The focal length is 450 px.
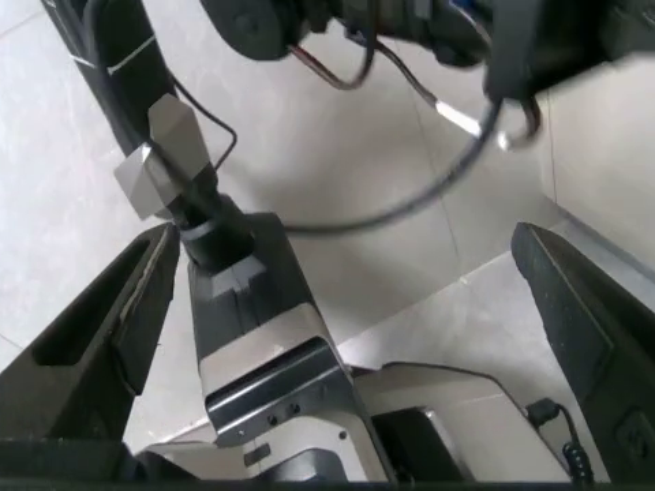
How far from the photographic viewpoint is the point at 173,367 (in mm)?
841

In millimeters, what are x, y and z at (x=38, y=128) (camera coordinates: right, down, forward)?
(-368, -149, 557)

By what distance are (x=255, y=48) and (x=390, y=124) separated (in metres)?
0.493

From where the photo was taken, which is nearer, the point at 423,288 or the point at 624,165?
the point at 624,165

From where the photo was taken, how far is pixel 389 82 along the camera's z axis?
687 millimetres

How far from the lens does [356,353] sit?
0.961 m

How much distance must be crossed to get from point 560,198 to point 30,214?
34.41 inches

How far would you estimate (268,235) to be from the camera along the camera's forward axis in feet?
2.022

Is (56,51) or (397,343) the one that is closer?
(56,51)

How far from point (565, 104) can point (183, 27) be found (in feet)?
1.835

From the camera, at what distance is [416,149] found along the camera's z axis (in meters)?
0.763

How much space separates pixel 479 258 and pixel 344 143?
0.422 meters

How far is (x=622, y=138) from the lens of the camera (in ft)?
2.004

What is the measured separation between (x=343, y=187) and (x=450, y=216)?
0.238m

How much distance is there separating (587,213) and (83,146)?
2.631ft

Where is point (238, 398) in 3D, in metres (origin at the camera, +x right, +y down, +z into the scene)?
(-0.092, 0.157, 0.455)

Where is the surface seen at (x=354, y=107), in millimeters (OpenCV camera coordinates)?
(41, -214, 694)

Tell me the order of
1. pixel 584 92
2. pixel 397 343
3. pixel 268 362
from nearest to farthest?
pixel 268 362 → pixel 584 92 → pixel 397 343

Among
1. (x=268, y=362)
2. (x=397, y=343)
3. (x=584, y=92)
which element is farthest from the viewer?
(x=397, y=343)

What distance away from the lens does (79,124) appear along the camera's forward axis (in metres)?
0.569

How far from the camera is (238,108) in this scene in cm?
64.3

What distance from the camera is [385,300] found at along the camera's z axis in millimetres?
956
